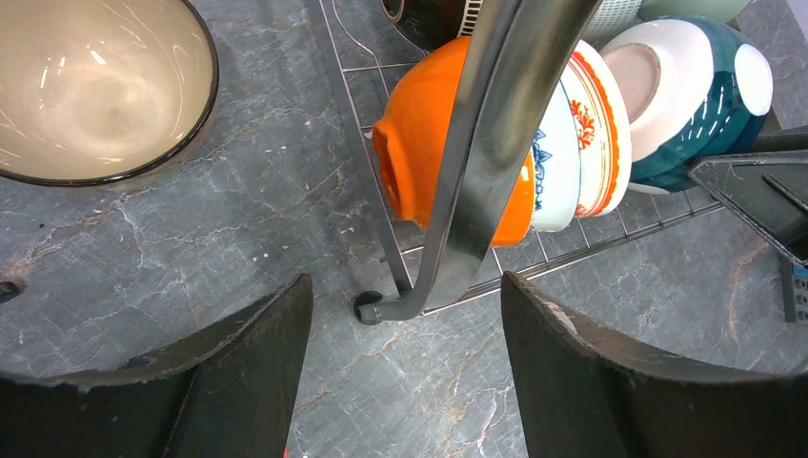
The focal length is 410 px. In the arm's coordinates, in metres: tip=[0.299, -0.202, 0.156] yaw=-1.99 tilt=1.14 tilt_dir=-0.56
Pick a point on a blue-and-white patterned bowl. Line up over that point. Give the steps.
Blue-and-white patterned bowl: pixel (691, 71)
Spot straight below the gripper: (404, 281)
Gap right in the picture: about 0.172 m
Gap up in the picture: about 0.125 m
Picture right, in the arm's axes = (cos(yaw), sin(yaw)) = (cos(-1.99), sin(-1.99)) = (-0.407, -0.913)
Picture up, in the arm's axes = (-sin(yaw), cos(yaw)) = (0.913, -0.407)
Move = gap right * picture right + gap up * picture up = 0.172 * (-0.407, -0.913) + 0.125 * (0.913, -0.407) = (0.044, -0.208) m
New position = tip + move = (0.299, -0.202) + (0.044, -0.208) = (0.343, -0.410) m
Distance to move = sqrt(0.044^2 + (-0.208)^2) = 0.213 m
Lined up before the move (within 0.02 m)? 0.213 >= 0.02, so no
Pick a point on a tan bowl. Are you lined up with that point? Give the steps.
Tan bowl: pixel (111, 66)
Spot straight below the gripper: (404, 281)
Gap right in the picture: about -0.153 m
Gap up in the picture: about 0.141 m
Picture right, in the arm's axes = (cos(yaw), sin(yaw)) = (cos(-1.99), sin(-1.99)) = (-0.407, -0.913)
Picture up, in the arm's axes = (-sin(yaw), cos(yaw)) = (0.913, -0.407)
Move = gap right * picture right + gap up * picture up = -0.153 * (-0.407, -0.913) + 0.141 * (0.913, -0.407) = (0.191, 0.082) m
New position = tip + move = (0.299, -0.202) + (0.191, 0.082) = (0.490, -0.120) m
Distance to move = sqrt(0.191^2 + 0.082^2) = 0.208 m
Lined up (within 0.02 m)? 0.208 >= 0.02, so no
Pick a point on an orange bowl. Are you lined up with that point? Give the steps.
Orange bowl: pixel (411, 129)
Spot straight below the gripper: (404, 281)
Gap right in the picture: about 0.011 m
Gap up in the picture: about 0.075 m
Picture right, in the arm's axes = (cos(yaw), sin(yaw)) = (cos(-1.99), sin(-1.99)) = (-0.407, -0.913)
Picture up, in the arm's axes = (-sin(yaw), cos(yaw)) = (0.913, -0.407)
Move = gap right * picture right + gap up * picture up = 0.011 * (-0.407, -0.913) + 0.075 * (0.913, -0.407) = (0.064, -0.041) m
New position = tip + move = (0.299, -0.202) + (0.064, -0.041) = (0.363, -0.243) m
Distance to move = sqrt(0.064^2 + (-0.041)^2) = 0.076 m
Lined up (within 0.02 m)? 0.076 >= 0.02, so no
